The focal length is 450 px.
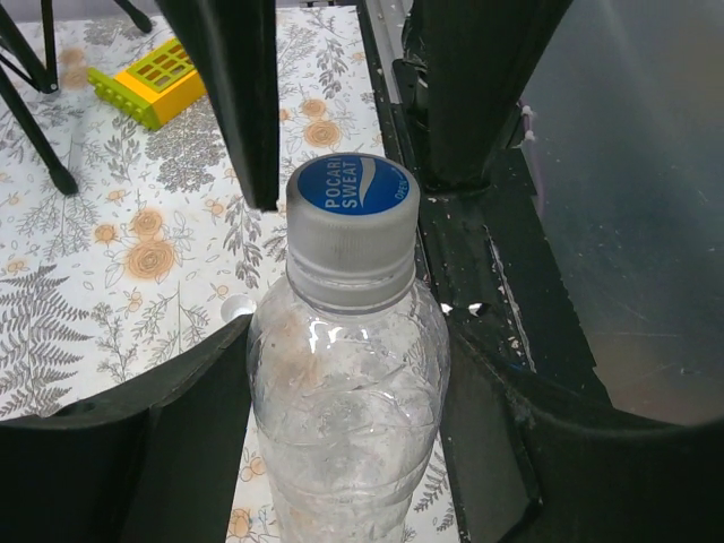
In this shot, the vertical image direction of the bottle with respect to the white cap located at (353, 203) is down.
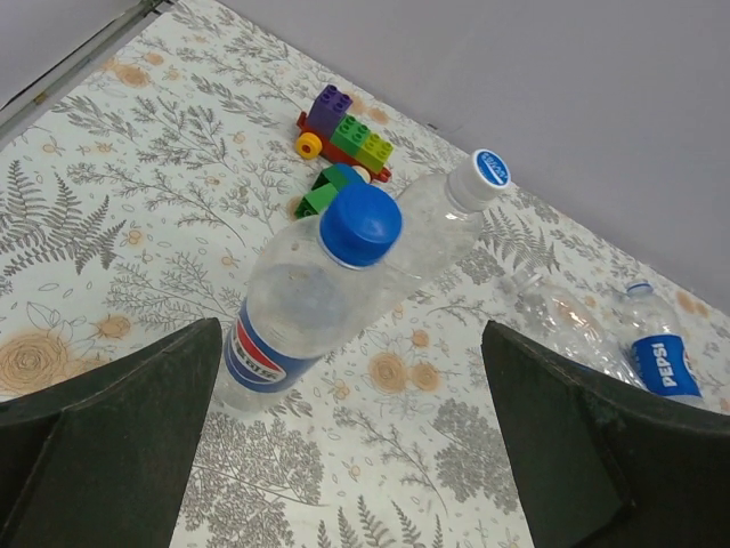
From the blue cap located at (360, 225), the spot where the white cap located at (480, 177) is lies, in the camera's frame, 0.071 m right, 0.039 m up and 0.090 m forward.
